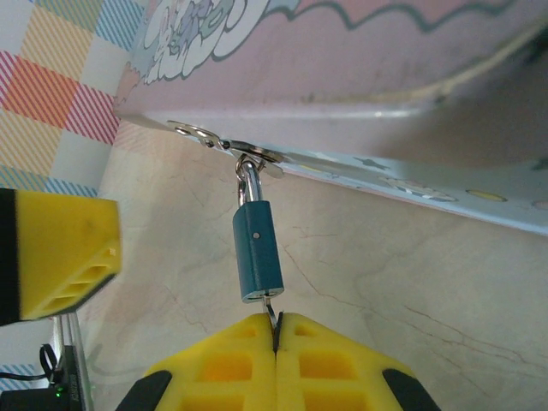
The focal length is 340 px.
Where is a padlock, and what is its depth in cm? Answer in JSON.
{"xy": [259, 270], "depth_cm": 8.5}
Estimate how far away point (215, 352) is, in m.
0.071
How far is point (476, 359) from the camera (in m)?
0.084
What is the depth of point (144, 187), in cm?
35.7
